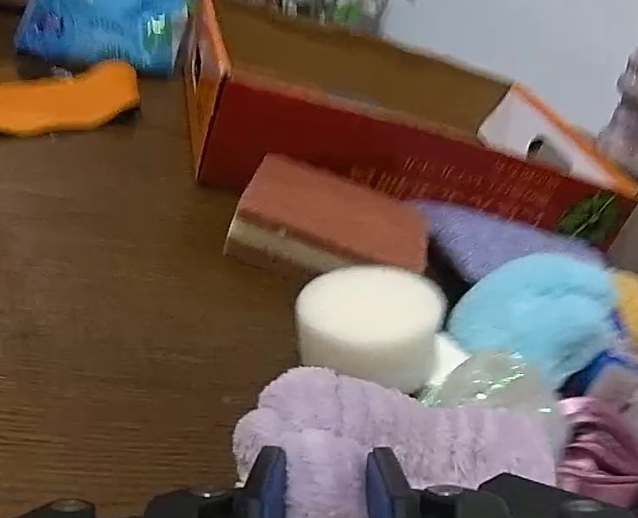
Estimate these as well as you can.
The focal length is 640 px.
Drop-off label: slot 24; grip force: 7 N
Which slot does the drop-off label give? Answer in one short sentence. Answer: The drop-off label gives slot 24.
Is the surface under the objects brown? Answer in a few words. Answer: Yes, it is brown.
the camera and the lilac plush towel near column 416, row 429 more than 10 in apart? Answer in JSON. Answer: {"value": false}
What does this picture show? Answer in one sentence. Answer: A gripper faces a cluttered wooden surface with a fluffy lilac item, a white cylinder, a reddish-brown and cream block, a fluffy light blue item and an open red box.
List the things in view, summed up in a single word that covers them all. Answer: Clutter
